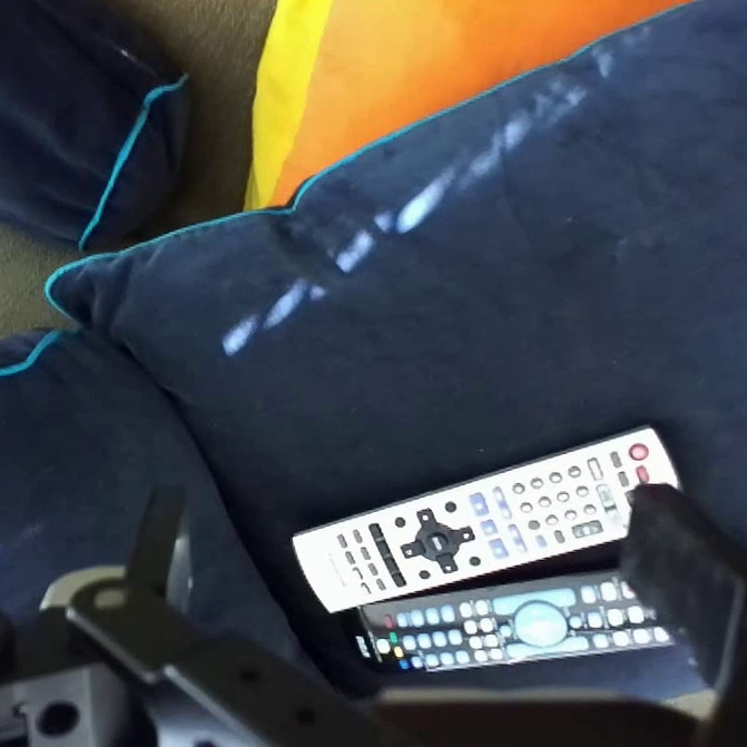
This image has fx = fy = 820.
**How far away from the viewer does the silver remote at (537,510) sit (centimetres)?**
39.3

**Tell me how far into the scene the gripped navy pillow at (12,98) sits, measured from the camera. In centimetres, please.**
54.5

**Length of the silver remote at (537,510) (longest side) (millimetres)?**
187

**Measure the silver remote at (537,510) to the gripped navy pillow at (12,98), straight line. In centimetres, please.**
42.1

